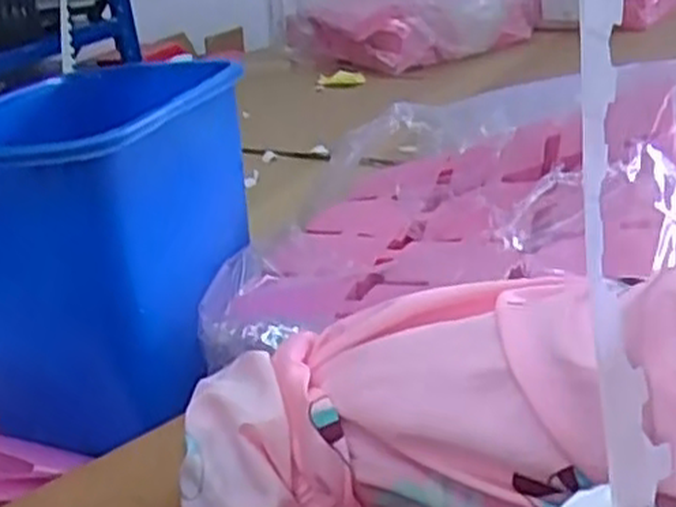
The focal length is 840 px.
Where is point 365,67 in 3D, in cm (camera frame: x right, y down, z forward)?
(5.0, -33.6, 152.9)

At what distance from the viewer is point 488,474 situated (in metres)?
0.260

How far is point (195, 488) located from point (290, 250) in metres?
0.418

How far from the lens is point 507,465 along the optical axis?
0.258 m

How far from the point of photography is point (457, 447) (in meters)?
0.260

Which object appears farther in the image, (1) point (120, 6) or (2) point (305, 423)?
(1) point (120, 6)

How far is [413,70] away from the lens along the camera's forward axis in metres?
1.481

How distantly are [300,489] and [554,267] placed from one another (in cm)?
27.4

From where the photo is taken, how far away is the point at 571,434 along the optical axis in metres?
0.246

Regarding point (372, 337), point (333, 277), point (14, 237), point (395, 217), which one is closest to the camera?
point (372, 337)

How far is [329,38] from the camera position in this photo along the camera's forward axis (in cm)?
157.6

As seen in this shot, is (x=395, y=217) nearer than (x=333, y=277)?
No

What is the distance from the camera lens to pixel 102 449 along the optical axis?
0.573 meters

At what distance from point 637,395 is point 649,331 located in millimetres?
20

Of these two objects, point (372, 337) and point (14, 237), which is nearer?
point (372, 337)

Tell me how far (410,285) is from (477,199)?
0.130m

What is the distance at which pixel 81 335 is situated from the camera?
1.787 ft

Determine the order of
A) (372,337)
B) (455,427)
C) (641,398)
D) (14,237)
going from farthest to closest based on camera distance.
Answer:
(14,237), (372,337), (455,427), (641,398)

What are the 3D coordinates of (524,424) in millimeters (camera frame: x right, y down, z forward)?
(55, 51, 253)

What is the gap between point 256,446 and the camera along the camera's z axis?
26.9cm

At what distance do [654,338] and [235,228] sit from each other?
0.476 meters

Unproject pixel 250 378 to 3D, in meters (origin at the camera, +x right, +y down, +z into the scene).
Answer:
(-0.030, 0.043, 0.289)

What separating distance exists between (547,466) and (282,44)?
61.94 inches
